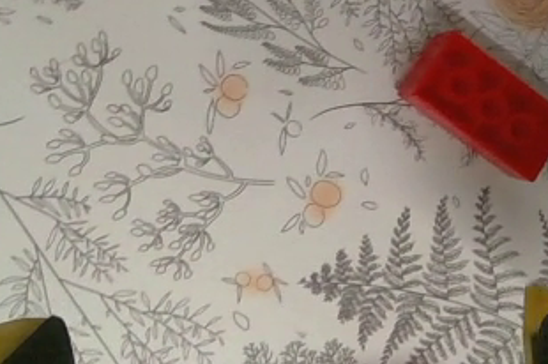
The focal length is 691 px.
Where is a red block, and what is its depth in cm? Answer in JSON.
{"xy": [483, 99], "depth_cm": 27.7}
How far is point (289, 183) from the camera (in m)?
0.281
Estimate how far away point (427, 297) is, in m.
0.294
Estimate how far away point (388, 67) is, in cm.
29.0
